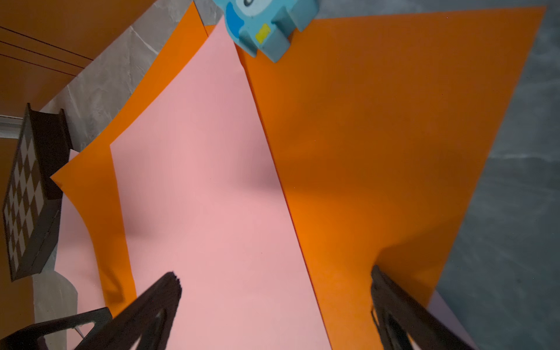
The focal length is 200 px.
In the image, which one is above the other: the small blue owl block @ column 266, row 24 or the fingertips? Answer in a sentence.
In the image, the small blue owl block @ column 266, row 24 is above the fingertips.
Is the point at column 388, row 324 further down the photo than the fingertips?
Yes.
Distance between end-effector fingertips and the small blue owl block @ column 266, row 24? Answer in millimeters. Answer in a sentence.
Distance from the claw tips to the small blue owl block @ column 266, row 24 is estimated at 131 mm.
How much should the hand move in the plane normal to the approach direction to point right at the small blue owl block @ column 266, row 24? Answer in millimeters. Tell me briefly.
Move the gripper 6 mm left and 108 mm up.
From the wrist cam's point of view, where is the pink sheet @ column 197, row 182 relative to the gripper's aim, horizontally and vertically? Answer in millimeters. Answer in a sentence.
To aim the arm at the pink sheet @ column 197, row 182, jog it 67 mm left and 5 mm up.
